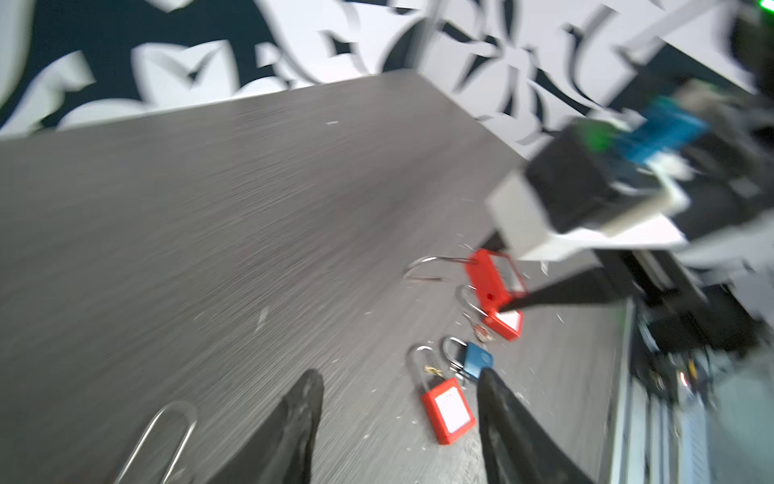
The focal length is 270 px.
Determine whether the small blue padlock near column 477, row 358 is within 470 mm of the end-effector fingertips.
yes
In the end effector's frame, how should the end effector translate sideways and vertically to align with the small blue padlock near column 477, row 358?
9.8 cm to the right and 18.4 cm down
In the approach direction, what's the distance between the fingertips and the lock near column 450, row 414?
10.4 cm
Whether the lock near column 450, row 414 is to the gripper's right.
yes
